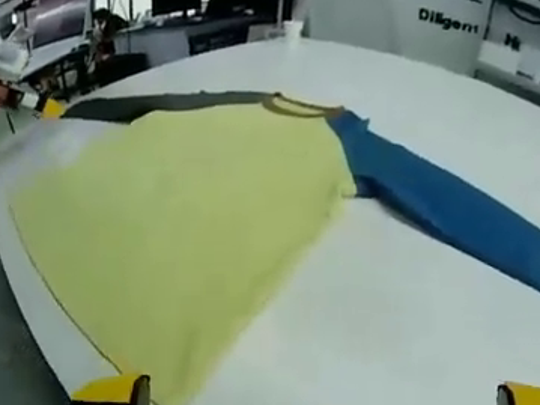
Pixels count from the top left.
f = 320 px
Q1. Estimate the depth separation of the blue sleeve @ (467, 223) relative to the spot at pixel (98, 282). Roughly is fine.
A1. 42 mm

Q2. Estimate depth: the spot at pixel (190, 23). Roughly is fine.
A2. 2102 mm

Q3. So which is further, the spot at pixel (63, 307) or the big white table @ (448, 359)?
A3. the spot at pixel (63, 307)

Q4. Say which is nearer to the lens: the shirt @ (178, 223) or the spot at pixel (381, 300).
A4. the spot at pixel (381, 300)

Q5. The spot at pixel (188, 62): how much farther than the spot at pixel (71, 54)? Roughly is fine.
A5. 169 mm

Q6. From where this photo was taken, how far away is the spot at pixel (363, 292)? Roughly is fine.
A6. 211 mm

